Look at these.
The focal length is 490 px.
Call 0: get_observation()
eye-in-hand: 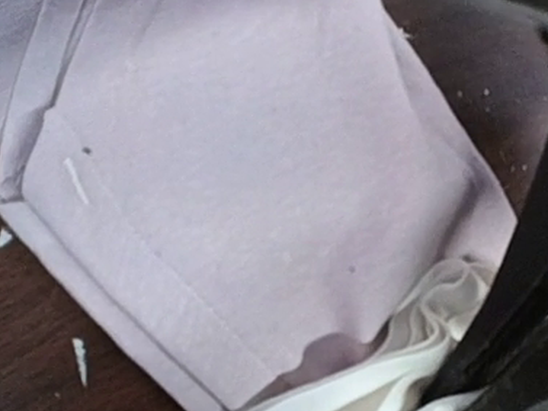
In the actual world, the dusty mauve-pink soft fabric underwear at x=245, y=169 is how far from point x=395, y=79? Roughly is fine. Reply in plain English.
Straight-line distance, the dusty mauve-pink soft fabric underwear at x=245, y=169 to point x=395, y=79: 4 centimetres.
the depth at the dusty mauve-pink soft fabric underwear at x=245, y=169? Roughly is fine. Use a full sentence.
Seen from the camera, the dusty mauve-pink soft fabric underwear at x=245, y=169 lies at a depth of 10 centimetres.
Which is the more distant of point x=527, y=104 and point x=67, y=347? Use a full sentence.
Checking point x=527, y=104 against point x=67, y=347, the farther from the camera turns out to be point x=527, y=104.
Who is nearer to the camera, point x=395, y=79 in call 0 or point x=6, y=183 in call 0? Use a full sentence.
Out of point x=395, y=79 in call 0 and point x=6, y=183 in call 0, closest to the camera is point x=6, y=183 in call 0.
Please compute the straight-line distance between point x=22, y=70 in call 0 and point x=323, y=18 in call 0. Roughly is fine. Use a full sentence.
The actual distance between point x=22, y=70 in call 0 and point x=323, y=18 in call 0 is close to 7 centimetres.
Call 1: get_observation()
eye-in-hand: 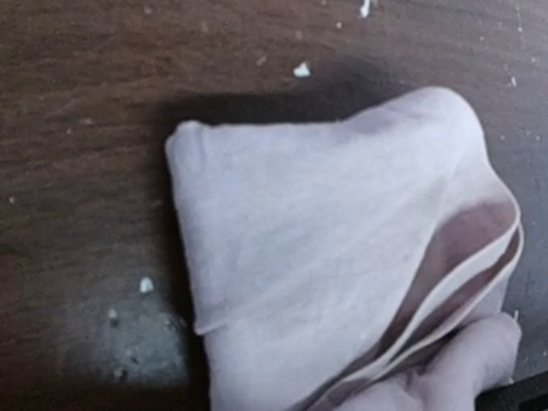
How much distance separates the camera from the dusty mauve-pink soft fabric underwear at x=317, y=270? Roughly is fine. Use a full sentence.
The range from the camera to the dusty mauve-pink soft fabric underwear at x=317, y=270 is 9 centimetres.
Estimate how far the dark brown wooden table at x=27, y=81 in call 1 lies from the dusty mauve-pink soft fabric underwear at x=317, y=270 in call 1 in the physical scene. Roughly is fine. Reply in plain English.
Straight-line distance, the dusty mauve-pink soft fabric underwear at x=317, y=270 in call 1 to the dark brown wooden table at x=27, y=81 in call 1: 6 centimetres.
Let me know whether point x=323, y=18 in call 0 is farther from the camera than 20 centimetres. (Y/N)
N.
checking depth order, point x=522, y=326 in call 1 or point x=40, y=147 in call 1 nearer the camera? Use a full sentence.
Between point x=522, y=326 in call 1 and point x=40, y=147 in call 1, the one closer to the camera is point x=40, y=147 in call 1.
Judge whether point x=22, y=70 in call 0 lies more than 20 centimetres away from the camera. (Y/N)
N.
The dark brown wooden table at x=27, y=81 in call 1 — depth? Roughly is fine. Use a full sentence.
The depth of the dark brown wooden table at x=27, y=81 in call 1 is 8 centimetres.
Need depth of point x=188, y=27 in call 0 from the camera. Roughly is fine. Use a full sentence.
The range from the camera to point x=188, y=27 in call 0 is 10 centimetres.
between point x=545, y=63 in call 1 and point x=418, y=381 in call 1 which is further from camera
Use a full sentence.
Seen from the camera, of point x=545, y=63 in call 1 and point x=418, y=381 in call 1 the further one is point x=545, y=63 in call 1.
